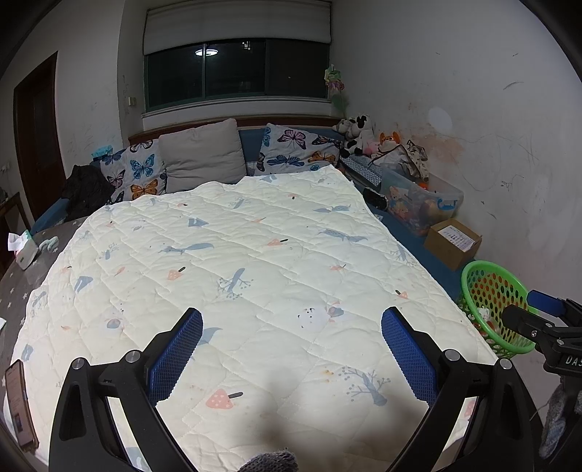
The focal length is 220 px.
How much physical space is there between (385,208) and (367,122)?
2.576 feet

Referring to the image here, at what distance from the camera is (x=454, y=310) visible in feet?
0.864

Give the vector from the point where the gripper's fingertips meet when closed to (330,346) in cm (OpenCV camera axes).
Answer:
(4.5, 7.9, 10.5)

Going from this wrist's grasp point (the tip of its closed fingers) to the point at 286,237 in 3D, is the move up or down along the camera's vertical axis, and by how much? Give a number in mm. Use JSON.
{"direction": "up", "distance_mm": 51}

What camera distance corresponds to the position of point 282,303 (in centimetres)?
28.7

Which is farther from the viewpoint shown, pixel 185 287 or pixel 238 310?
pixel 185 287

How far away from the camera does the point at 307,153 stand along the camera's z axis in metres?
1.544

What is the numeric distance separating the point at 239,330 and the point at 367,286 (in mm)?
190

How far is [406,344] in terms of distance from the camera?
8.0 cm

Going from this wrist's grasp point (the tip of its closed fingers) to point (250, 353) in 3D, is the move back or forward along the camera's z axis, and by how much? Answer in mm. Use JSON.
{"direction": "forward", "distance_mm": 96}

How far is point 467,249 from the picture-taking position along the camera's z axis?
74.3cm

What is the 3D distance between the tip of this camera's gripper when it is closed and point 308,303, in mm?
164

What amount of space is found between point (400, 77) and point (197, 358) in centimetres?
177.9

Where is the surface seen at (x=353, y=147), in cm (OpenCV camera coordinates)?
(47.5, -75.5, 154.1)

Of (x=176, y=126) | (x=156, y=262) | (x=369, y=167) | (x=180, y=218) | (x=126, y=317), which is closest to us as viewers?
(x=126, y=317)

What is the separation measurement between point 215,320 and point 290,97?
97.49 inches

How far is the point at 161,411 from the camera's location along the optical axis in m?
0.154

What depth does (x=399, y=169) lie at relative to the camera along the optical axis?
1.172 m

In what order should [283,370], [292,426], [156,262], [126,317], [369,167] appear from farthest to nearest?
[369,167], [156,262], [126,317], [283,370], [292,426]

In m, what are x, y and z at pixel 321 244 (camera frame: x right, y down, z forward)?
(0.054, -0.004, 0.393)

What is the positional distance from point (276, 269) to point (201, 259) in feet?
0.427

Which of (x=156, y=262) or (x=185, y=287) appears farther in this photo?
(x=156, y=262)

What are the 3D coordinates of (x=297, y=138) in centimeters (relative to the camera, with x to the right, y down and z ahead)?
(4.5, -80.1, 152.2)

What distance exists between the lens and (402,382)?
190 millimetres

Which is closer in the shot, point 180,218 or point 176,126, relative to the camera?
point 180,218

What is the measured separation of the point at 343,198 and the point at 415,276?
28.2 centimetres

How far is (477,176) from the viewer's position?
782 millimetres
